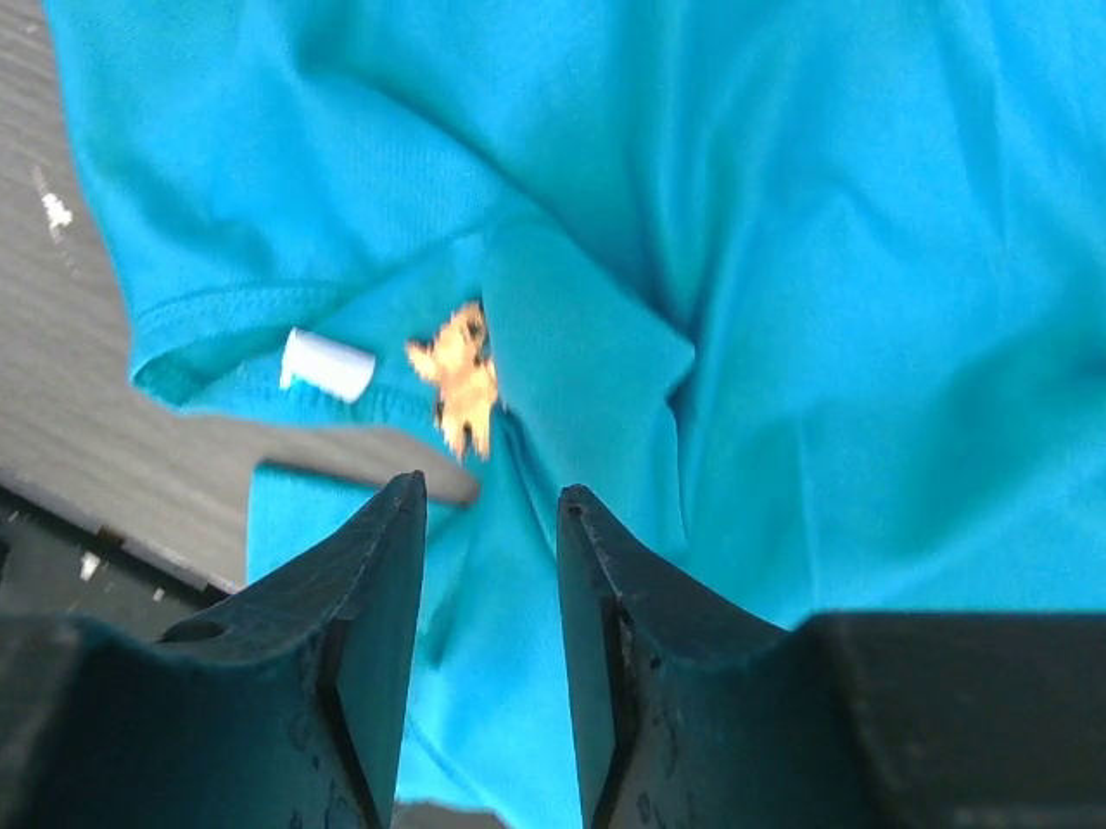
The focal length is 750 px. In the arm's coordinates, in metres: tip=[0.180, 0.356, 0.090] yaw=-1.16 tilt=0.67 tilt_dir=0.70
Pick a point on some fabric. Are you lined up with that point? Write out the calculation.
Fabric: pixel (830, 228)
Where the gripper would land, going straight down: (528, 443)
Gap right in the image ≈ 0.072 m
Gap up in the image ≈ 0.054 m
Image right, in the arm's axes = (cos(yaw), sin(yaw)) = (cos(-1.16), sin(-1.16)) = (0.399, -0.917)
Image up, in the arm's axes = (-sin(yaw), cos(yaw)) = (0.917, 0.399)
Move = gap right · image right + gap up · image up = 0.072 · (0.399, -0.917) + 0.054 · (0.917, 0.399) = (0.078, -0.044) m
Goal = tip + move = (0.180, 0.356) + (0.078, -0.044) = (0.258, 0.312) m
Distance to move = √(0.078² + (-0.044)²) = 0.090 m
Lined up (within 0.02 m)? 0.090 ≥ 0.02, so no
